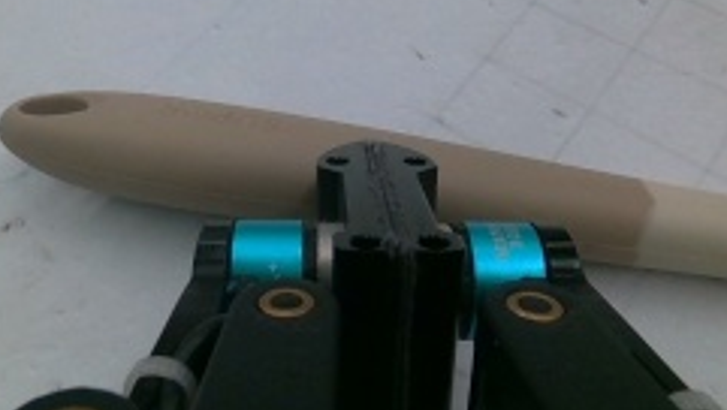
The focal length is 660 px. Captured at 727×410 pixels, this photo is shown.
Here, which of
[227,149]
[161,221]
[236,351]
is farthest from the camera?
[161,221]

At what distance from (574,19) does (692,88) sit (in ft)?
0.09

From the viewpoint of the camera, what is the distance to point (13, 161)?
0.13m

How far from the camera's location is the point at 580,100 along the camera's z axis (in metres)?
0.14

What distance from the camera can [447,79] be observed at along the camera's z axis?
140mm

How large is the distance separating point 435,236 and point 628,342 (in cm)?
2.3

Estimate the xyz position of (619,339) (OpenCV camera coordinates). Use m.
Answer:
(0.027, 0.014, 0.072)

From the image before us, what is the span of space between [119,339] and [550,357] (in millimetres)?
80

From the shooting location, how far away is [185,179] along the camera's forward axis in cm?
9.9

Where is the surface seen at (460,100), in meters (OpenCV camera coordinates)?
(0.020, -0.022, 0.137)

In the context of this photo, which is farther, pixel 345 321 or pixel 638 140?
pixel 638 140

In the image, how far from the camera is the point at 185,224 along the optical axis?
0.409 ft

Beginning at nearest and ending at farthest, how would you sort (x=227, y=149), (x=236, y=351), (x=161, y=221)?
(x=236, y=351) → (x=227, y=149) → (x=161, y=221)

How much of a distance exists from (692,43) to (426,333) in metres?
0.10

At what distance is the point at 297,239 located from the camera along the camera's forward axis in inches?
3.10

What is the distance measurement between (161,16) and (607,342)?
0.416 ft

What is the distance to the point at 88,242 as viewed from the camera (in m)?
0.12

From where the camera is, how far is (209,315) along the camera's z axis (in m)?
0.07

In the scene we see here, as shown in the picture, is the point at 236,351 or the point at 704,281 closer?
the point at 236,351

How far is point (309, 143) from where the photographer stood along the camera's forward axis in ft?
0.33

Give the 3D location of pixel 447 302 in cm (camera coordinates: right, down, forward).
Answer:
(0.9, 1.1, 7.5)

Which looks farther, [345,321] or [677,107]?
[677,107]
